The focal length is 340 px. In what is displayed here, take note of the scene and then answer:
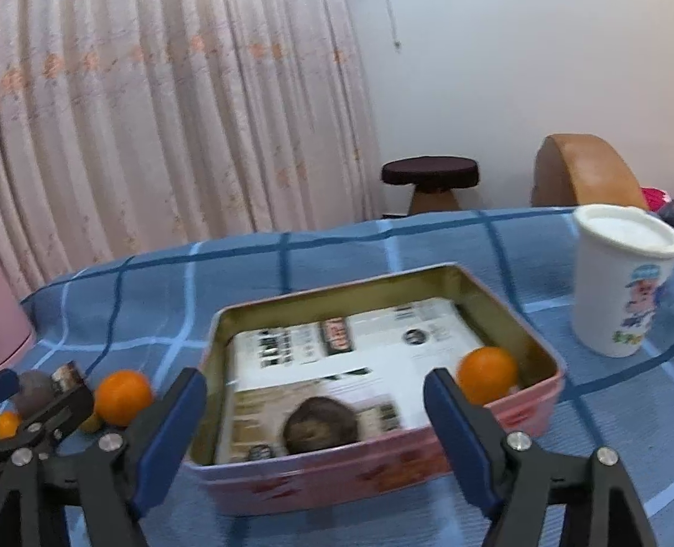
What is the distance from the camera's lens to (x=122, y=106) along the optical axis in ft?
3.111

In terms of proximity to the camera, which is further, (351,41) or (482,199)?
(482,199)

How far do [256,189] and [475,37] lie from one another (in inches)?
71.57

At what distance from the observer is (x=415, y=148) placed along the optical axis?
2.384 meters

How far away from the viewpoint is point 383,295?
280mm

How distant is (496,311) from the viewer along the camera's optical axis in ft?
0.710

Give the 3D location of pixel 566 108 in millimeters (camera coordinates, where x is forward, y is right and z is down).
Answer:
(1690, 1558, -1109)

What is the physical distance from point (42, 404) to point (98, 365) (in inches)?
3.54

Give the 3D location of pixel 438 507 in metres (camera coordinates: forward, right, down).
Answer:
(0.135, 0.053, 0.116)

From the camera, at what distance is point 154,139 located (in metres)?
1.050

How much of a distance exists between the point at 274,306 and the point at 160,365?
121mm

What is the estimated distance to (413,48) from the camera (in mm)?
2004

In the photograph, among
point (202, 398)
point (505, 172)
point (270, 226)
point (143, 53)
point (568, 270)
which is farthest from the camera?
point (505, 172)

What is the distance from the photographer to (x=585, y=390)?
0.177 m

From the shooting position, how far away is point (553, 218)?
313 mm

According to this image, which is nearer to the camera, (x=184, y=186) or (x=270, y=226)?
(x=184, y=186)

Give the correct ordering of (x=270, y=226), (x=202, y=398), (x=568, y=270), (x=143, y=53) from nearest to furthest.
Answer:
(x=202, y=398)
(x=568, y=270)
(x=143, y=53)
(x=270, y=226)

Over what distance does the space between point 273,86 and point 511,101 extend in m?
1.567

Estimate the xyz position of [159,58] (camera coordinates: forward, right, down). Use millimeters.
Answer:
(997, -668, -850)

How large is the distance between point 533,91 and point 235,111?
189.3 cm

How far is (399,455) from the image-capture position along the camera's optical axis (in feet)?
0.449

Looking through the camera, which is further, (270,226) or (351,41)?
(351,41)

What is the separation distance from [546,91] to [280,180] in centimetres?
186.1
